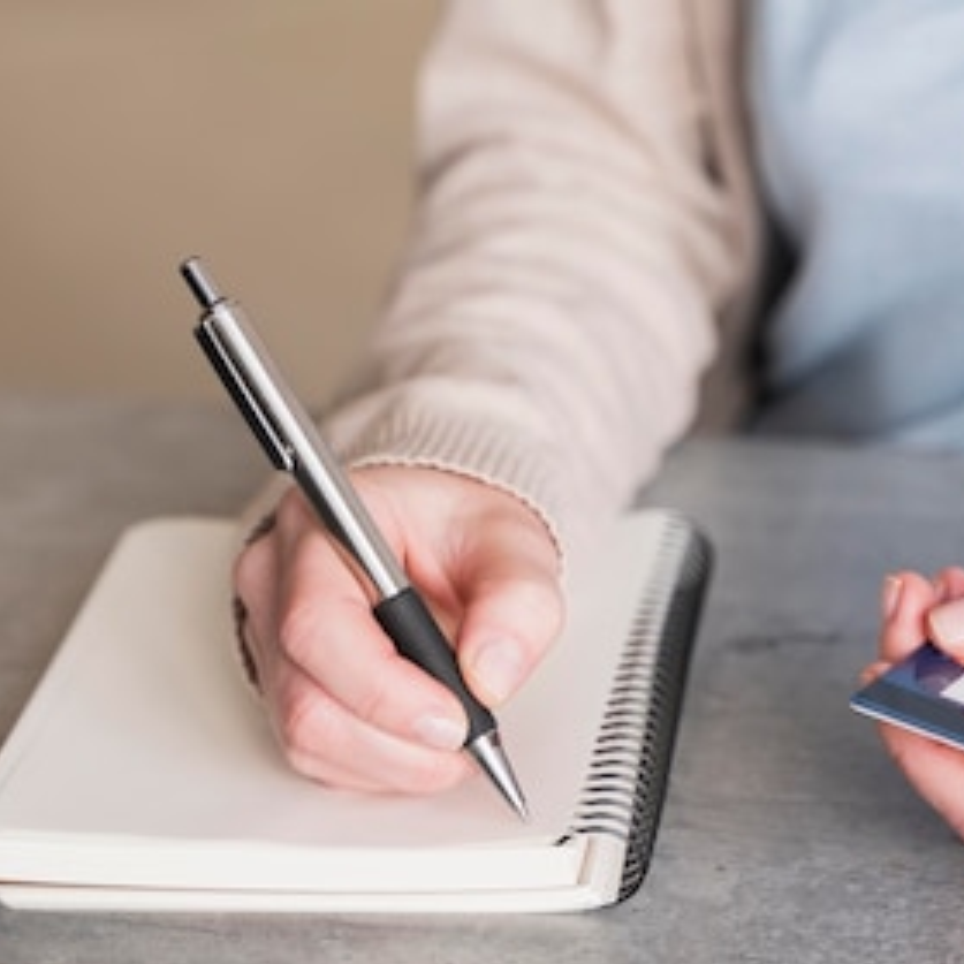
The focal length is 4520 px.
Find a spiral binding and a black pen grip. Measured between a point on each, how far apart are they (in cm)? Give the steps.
Spiral binding: pixel (647, 706), depth ≈ 92.7 cm
Black pen grip: pixel (430, 654), depth ≈ 90.1 cm
Gap across the image ≈ 4.5 cm
Depth gap = 92.7 − 90.1 = 2.6 cm
Total distance = √(gap across the image² + depth gap²) = √(4.5² + 2.6²) = 5.2 cm
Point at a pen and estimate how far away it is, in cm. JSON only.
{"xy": [340, 509], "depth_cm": 90.9}
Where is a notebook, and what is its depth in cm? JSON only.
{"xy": [274, 837], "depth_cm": 88.0}
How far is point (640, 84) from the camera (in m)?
1.153
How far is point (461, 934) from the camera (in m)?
0.867
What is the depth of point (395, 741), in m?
0.887
